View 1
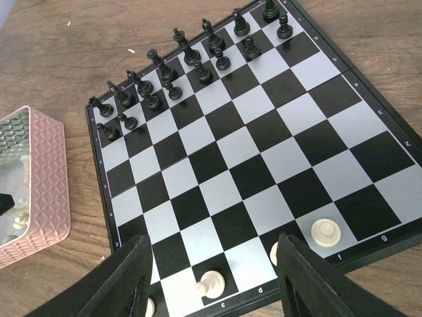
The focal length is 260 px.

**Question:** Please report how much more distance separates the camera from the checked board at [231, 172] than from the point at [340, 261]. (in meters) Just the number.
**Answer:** 0.052

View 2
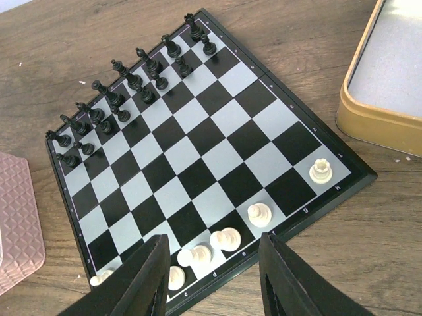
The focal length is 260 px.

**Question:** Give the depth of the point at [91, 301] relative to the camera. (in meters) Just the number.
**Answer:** 0.053

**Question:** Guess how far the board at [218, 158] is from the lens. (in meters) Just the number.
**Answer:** 0.254

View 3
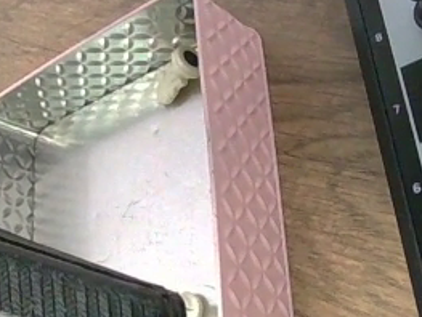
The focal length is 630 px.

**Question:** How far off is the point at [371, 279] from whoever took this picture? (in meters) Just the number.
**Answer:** 0.243

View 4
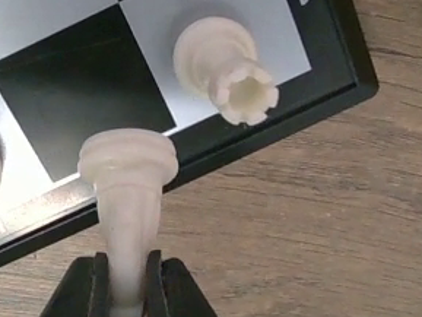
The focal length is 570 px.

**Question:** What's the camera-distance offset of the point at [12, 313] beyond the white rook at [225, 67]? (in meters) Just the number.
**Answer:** 0.063

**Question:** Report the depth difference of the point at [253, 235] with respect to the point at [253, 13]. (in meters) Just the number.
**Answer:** 0.047

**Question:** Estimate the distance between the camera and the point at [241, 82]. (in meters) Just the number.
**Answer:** 0.100

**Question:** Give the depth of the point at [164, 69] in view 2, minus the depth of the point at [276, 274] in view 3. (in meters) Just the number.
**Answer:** 0.060

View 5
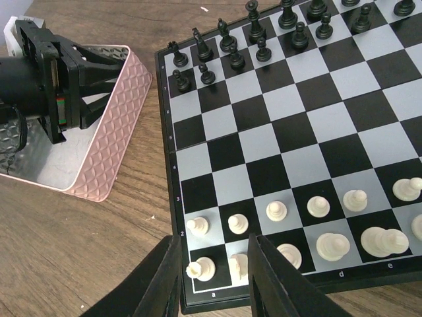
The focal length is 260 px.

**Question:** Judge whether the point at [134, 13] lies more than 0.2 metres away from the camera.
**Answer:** yes

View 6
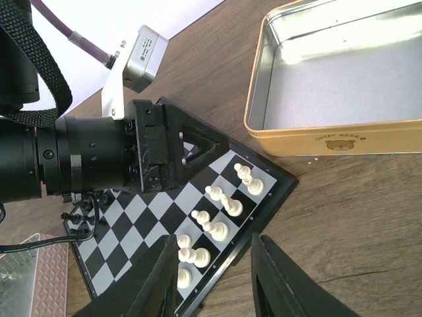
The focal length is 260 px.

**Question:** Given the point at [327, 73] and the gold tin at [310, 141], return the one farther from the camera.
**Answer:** point at [327, 73]

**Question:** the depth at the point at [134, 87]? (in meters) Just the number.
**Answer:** 0.216

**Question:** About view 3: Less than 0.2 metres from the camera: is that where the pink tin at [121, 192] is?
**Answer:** no

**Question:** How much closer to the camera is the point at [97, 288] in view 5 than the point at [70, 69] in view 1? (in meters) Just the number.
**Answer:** 0.158

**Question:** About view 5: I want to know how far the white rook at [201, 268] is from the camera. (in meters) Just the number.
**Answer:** 0.189

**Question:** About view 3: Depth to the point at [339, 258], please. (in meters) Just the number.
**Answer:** 0.254

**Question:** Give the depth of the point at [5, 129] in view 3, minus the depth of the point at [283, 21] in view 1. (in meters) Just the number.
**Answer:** 0.133

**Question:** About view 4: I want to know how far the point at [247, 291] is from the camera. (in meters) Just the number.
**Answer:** 0.179

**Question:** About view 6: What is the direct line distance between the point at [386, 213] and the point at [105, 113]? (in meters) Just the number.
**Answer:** 0.257

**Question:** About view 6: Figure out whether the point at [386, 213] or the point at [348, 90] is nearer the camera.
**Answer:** point at [386, 213]

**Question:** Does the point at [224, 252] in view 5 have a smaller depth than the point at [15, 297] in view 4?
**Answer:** no

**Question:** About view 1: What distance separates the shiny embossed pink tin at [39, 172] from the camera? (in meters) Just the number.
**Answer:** 0.289

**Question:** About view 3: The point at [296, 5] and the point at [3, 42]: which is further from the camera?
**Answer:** point at [3, 42]

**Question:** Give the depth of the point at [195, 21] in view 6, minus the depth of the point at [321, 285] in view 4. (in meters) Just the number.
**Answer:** 0.341

